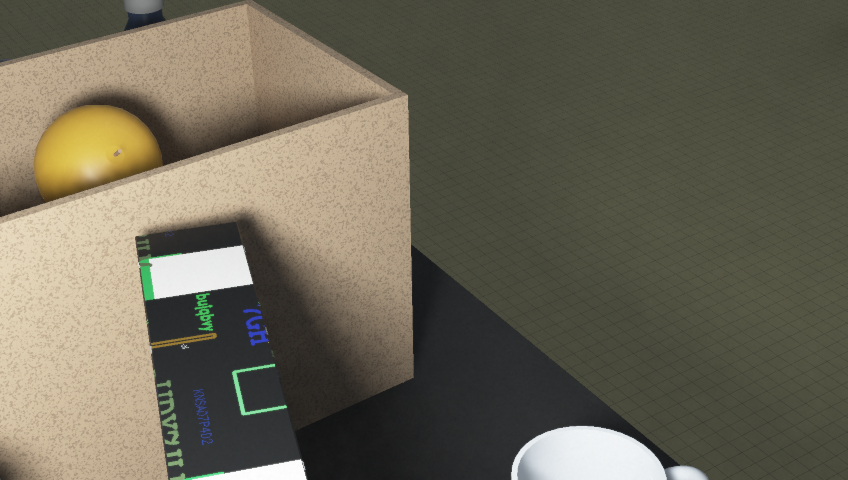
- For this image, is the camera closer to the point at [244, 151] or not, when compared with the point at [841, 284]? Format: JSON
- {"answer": true}
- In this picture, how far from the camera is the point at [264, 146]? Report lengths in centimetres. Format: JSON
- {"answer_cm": 73.2}
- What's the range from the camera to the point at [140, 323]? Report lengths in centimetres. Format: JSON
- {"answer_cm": 73.5}
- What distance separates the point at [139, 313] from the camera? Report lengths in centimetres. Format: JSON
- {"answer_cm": 73.2}
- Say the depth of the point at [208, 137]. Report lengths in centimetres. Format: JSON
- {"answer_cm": 94.1}
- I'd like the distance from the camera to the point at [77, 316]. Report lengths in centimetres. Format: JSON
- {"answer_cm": 70.7}
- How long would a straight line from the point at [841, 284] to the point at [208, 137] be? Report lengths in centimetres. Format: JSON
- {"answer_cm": 156.6}
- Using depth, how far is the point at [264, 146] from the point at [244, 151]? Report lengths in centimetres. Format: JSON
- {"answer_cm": 1.3}
